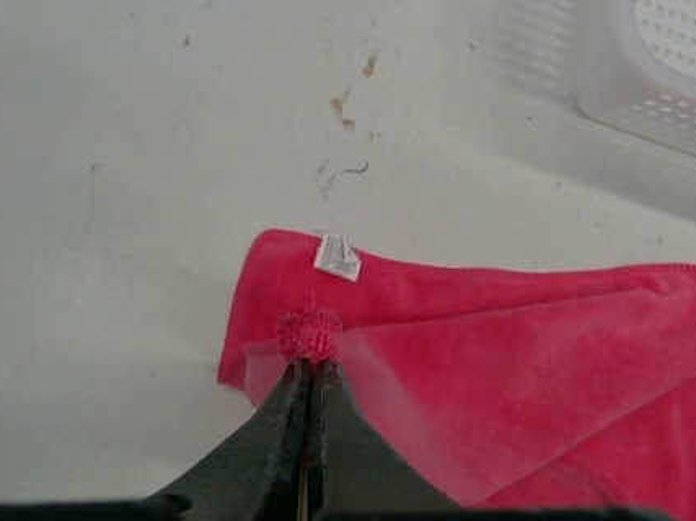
In terms of distance to the camera, between the spot at (473,148) and the spot at (28,181) the larger belongs to the spot at (473,148).
Looking at the spot at (623,7) and the spot at (458,78), what sits nearer the lens is the spot at (623,7).
The actual distance between the spot at (657,51) and the spot at (458,78) is close to 0.144 metres.
The distance between the lens and the spot at (657,51) is 0.420 metres.
In camera coordinates, the spot at (478,139) has a depth of 0.385 metres.
From where the picture was taken, the spot at (248,10) is about 0.372 metres away.
